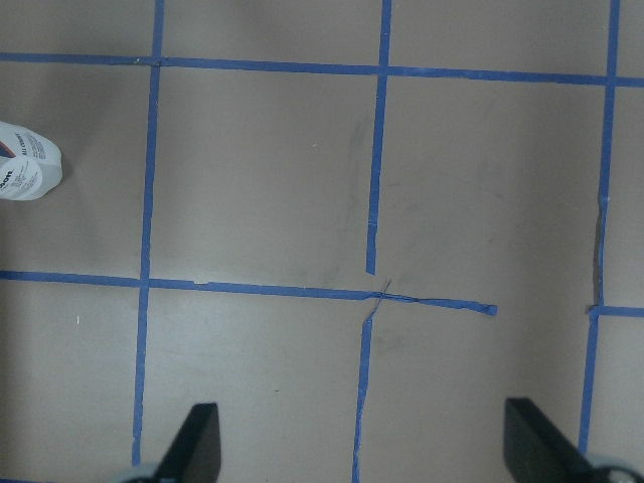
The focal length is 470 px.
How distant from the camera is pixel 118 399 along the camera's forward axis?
1.688 ft

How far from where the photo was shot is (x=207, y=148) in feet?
1.64

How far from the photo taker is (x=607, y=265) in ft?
1.60

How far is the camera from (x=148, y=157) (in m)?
0.50

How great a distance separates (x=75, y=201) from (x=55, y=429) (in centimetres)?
25.5

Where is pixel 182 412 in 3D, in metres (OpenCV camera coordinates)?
(-0.154, 0.185, 0.512)

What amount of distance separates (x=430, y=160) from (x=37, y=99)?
1.405 feet

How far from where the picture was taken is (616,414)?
0.49 m

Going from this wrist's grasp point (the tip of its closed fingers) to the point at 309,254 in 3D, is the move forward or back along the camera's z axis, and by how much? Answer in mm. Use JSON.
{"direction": "forward", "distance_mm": 339}

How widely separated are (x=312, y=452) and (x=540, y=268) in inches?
12.37

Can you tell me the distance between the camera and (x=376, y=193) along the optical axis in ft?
1.62

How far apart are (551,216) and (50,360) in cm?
56.4

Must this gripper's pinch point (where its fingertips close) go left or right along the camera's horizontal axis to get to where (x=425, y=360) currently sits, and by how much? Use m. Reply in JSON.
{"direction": "right", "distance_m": 0.097}

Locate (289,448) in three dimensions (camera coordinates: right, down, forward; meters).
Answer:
(-0.037, 0.224, 0.509)

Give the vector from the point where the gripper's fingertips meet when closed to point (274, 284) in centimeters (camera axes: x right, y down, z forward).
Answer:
(-6.5, -1.4, 34.2)

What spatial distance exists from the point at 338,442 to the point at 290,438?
53mm

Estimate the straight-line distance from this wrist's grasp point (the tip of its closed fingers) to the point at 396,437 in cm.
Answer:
38.2

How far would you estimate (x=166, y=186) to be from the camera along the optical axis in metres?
0.50

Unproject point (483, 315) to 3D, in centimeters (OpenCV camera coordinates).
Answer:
(17.0, 7.7, 49.5)

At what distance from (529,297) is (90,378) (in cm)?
48.5

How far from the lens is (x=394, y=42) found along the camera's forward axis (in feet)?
1.60

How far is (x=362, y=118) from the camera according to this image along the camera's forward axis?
19.36 inches
